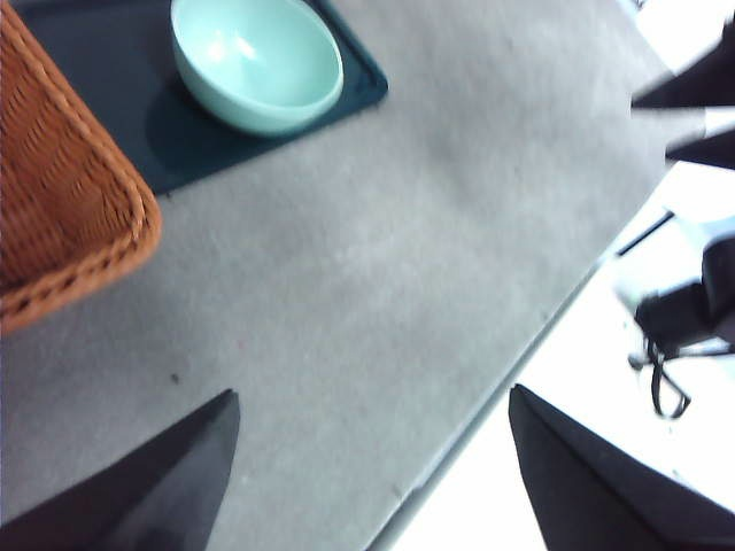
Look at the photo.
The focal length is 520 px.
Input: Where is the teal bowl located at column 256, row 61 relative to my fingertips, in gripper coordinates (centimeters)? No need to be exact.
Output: Move 10 centimeters left, 9 centimeters up and 35 centimeters forward.
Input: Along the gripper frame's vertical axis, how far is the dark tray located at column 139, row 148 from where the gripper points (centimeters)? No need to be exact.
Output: It's 3 centimeters up.
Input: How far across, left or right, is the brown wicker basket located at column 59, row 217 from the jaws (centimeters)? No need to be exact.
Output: Should be 18 centimeters left.
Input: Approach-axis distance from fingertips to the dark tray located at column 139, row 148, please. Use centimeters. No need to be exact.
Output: Approx. 25 centimeters.
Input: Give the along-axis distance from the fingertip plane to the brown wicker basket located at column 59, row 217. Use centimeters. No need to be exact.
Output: Roughly 19 centimeters.
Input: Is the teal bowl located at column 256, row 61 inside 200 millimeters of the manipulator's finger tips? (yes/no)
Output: No
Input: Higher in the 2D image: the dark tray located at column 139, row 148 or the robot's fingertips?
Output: The dark tray located at column 139, row 148 is higher in the 2D image.
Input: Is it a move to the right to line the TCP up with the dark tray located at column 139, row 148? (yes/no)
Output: No
